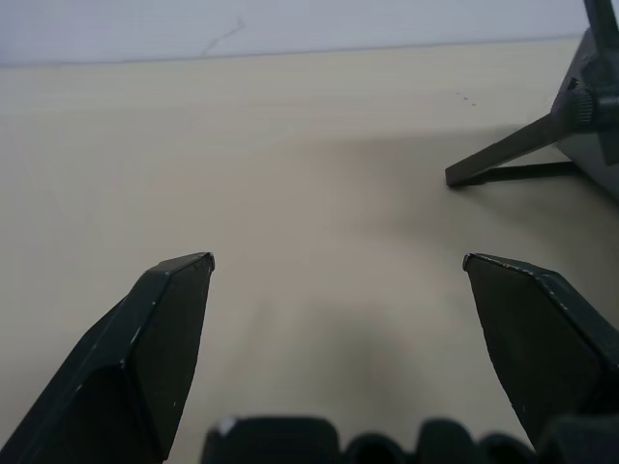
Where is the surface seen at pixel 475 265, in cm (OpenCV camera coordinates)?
(4.4, 0.8, 10.0)

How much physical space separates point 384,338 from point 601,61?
10.7cm

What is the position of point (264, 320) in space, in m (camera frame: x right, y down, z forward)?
(-0.017, 0.032, 0.142)

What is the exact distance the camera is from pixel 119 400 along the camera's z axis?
0.06m

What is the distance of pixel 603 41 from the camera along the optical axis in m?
0.11

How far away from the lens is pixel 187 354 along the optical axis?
81mm

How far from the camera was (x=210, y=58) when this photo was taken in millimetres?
449

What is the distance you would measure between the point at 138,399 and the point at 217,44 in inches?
18.04

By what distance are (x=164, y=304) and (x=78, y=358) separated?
1.6 centimetres

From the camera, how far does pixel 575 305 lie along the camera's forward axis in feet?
0.22

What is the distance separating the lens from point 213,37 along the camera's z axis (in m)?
0.43

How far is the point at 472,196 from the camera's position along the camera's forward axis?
0.709 feet

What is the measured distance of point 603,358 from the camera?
0.06 metres

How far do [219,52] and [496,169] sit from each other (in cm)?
35.1

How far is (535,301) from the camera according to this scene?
74 millimetres

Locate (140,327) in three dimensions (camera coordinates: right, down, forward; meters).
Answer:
(-0.028, 0.016, 0.063)

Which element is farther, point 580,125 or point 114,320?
point 580,125

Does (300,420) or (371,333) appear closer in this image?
(300,420)
